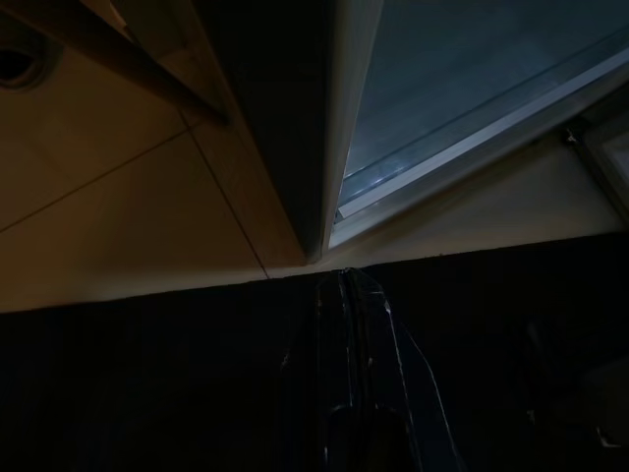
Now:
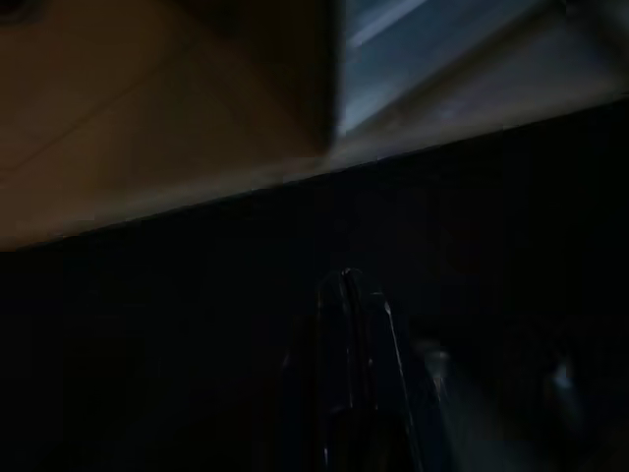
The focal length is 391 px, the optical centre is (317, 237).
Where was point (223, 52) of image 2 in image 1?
[219, 140]
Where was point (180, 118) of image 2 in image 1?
[171, 202]
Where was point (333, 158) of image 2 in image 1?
[317, 267]
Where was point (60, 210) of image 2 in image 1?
[42, 284]
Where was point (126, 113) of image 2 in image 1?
[118, 191]
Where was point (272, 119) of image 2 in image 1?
[262, 214]
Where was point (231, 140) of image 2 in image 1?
[219, 230]
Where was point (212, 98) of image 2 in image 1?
[205, 186]
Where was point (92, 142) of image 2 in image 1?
[82, 216]
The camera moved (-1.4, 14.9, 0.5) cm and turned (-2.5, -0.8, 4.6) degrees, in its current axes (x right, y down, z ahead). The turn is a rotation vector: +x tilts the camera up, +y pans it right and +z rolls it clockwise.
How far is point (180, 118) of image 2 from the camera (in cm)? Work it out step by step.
Same point in image 1: (171, 202)
Lens distortion: small
Corrected for the turn = (171, 202) rotated by (2.5, 0.8, -4.6) degrees = (174, 197)
Shift in y = 197 - 118 = 79 px
Pixels from centre = 197 - 237 = -40 px
Depth = (focal length × move down - pixels from centre × move ahead) / shift = (391 × 14.9 - (-40) × 0.5) / 79 = (5825.9 - (-20)) / 79 = 5845.9 / 79 = 74.0 cm
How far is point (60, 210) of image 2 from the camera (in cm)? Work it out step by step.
Same point in image 1: (42, 284)
Lens distortion: too large to triangulate
Depth ≈ 73.1 cm
